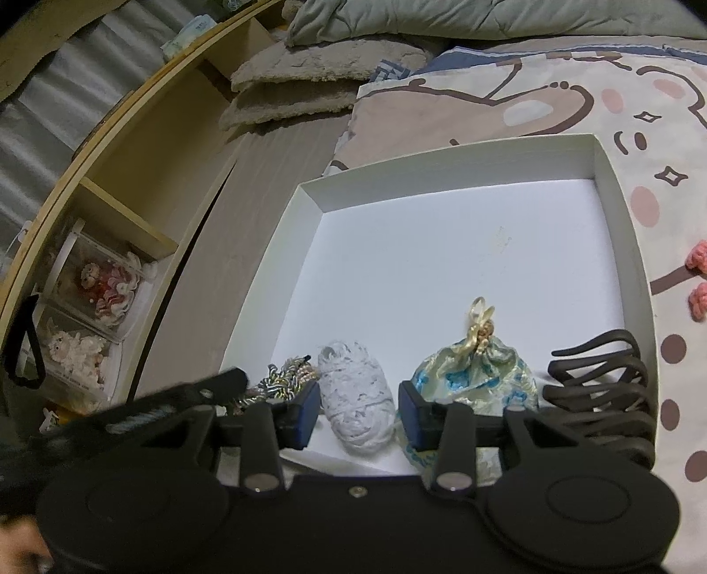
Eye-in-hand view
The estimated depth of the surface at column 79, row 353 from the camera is 46 cm.
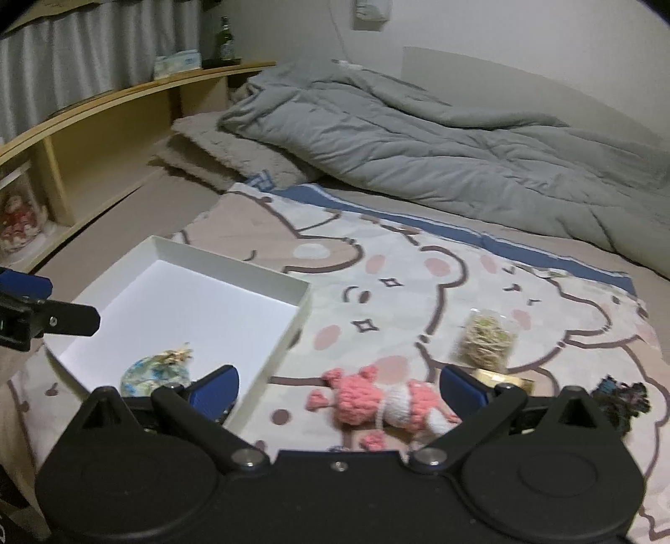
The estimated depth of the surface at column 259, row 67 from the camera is 101 cm.
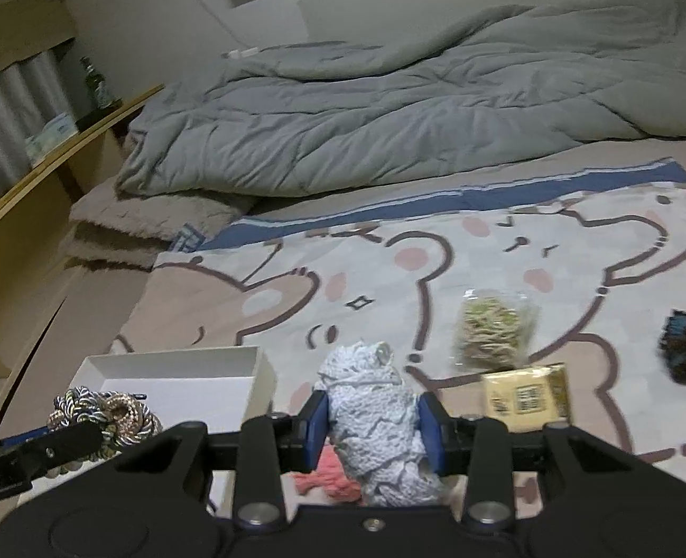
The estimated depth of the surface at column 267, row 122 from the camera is 78 cm.
